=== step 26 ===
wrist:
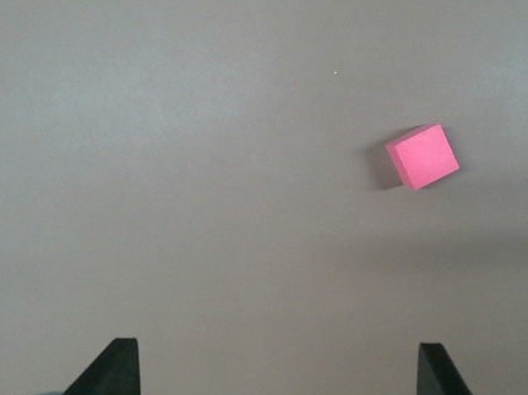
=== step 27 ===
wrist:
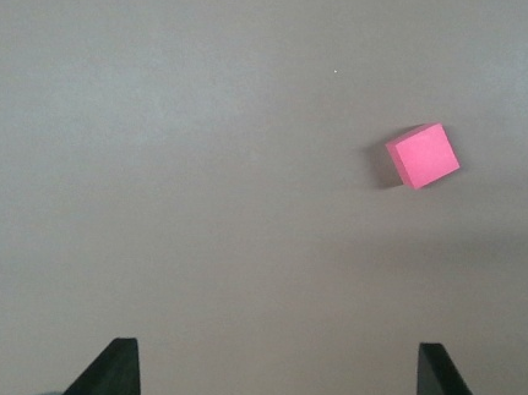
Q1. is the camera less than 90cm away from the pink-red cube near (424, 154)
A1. Yes

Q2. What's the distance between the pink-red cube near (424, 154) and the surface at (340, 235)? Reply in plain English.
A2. From the pink-red cube near (424, 154) to the surface at (340, 235) it is 15.5cm.

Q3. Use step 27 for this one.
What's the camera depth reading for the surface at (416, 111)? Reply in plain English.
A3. Judging by eye, the surface at (416, 111) is 59.0cm from the camera.

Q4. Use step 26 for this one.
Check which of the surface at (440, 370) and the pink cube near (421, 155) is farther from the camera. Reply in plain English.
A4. Of the two, the surface at (440, 370) and the pink cube near (421, 155), the farther is the pink cube near (421, 155).

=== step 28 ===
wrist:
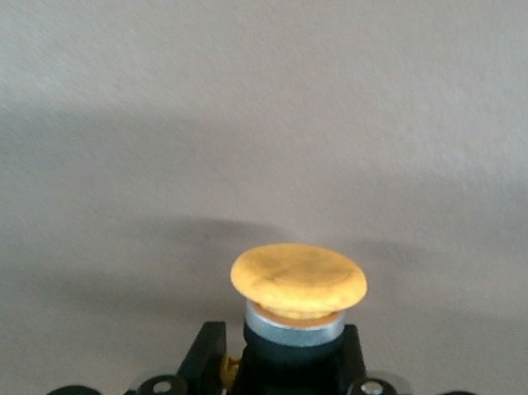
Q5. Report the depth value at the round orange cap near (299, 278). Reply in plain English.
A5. The round orange cap near (299, 278) appears at a camera distance of 13.3cm.

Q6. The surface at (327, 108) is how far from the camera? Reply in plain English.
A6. From the viewpoint of this photo, the surface at (327, 108) is 19.3cm away.

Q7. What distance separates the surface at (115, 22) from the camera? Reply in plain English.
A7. From where the picture was taken, the surface at (115, 22) is about 19.4cm away.

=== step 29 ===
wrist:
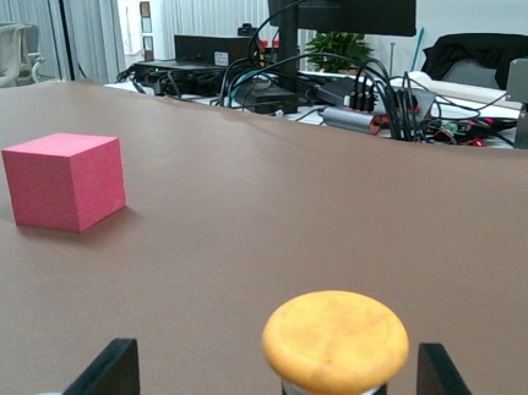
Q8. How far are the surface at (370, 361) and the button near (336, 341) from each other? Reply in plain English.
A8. Going straight from the surface at (370, 361) to the button near (336, 341) covers 1.0cm.

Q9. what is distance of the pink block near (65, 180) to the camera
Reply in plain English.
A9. In camera coordinates, the pink block near (65, 180) has a depth of 35.2cm.

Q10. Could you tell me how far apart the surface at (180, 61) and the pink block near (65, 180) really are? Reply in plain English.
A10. The surface at (180, 61) and the pink block near (65, 180) sit about 91.4cm from each other.

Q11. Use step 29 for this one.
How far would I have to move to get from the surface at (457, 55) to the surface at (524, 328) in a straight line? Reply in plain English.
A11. The distance from the surface at (457, 55) to the surface at (524, 328) is 195.7cm.

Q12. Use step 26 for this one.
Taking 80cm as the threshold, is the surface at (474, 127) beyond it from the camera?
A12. No

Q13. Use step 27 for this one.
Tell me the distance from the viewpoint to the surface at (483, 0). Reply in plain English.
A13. The range from the camera to the surface at (483, 0) is 56.4cm.

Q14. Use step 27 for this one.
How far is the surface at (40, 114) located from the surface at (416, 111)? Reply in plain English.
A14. Straight-line distance, the surface at (40, 114) to the surface at (416, 111): 48.0cm.

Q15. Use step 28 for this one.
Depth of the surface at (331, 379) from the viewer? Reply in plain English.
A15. Relative to the camera, the surface at (331, 379) sits at a depth of 13.6cm.

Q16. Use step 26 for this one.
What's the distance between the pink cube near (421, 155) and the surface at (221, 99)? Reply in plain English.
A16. As the crow flies, the pink cube near (421, 155) to the surface at (221, 99) is 26.0cm.

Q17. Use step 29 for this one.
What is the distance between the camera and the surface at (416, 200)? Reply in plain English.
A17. Measured from the camera, the surface at (416, 200) is 41.9cm away.

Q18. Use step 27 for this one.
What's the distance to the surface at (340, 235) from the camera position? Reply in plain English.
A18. The distance from the camera to the surface at (340, 235) comes out to 62.1cm.

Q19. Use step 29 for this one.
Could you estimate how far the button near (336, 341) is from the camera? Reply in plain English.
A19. The button near (336, 341) sits 11.7cm from the camera.

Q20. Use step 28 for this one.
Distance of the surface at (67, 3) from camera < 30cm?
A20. Yes

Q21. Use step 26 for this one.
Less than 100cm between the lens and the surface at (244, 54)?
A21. Yes

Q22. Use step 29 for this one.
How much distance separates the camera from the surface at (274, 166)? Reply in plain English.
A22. The surface at (274, 166) is at a depth of 52.6cm.

